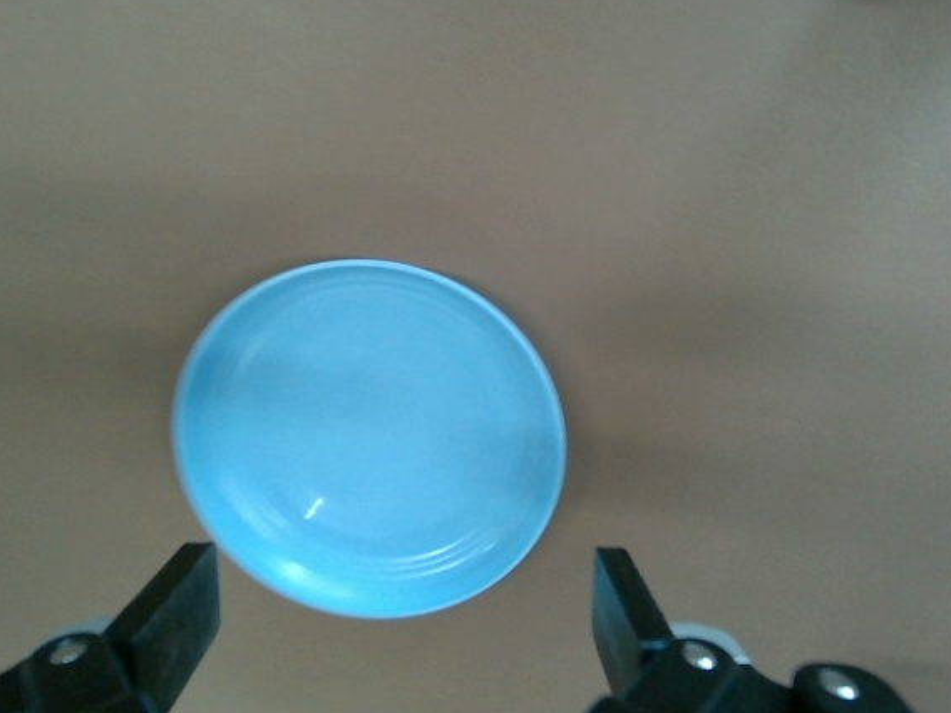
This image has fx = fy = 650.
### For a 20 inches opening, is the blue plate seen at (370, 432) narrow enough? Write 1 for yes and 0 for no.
1

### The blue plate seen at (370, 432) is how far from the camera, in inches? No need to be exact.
14

